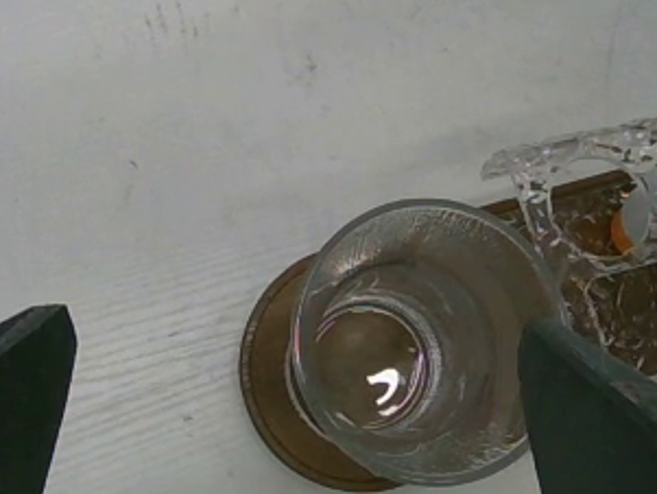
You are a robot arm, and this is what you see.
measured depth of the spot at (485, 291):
0.282 m
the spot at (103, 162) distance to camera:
0.382 m
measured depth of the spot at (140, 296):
0.372 m
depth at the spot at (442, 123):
0.411 m
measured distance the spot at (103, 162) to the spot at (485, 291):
0.189 m
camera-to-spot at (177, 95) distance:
0.394 m
